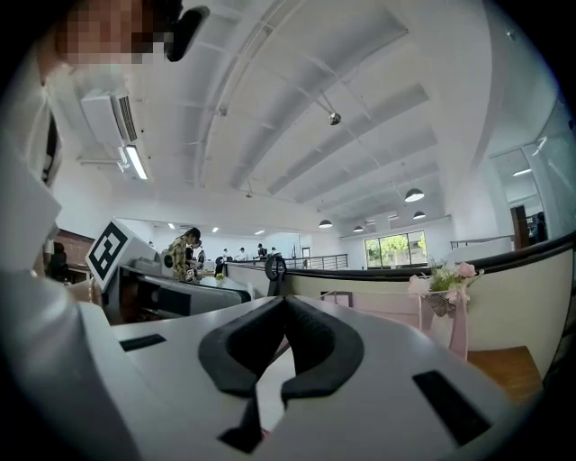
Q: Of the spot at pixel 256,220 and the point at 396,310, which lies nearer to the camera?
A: point at 396,310
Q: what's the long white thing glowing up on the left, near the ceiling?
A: it's a tube-style light fixture.
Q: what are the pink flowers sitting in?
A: a whitish vase
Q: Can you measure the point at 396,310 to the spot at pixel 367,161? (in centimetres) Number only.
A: 449
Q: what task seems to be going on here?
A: it's hard to tell, since the gripper isn't clearly holding anything and someone is just standing close by on the left.
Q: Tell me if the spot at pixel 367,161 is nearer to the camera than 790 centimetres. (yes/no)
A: yes
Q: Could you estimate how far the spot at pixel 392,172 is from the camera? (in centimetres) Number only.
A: 351
